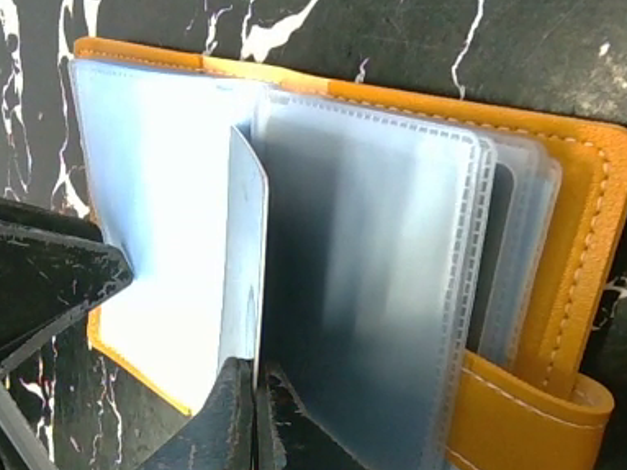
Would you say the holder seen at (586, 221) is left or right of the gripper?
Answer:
right
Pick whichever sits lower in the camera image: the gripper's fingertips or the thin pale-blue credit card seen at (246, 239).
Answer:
the gripper's fingertips
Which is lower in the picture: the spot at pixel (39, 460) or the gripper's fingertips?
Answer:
the spot at pixel (39, 460)
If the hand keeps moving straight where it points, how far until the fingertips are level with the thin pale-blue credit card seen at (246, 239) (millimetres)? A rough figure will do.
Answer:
roughly 24 mm
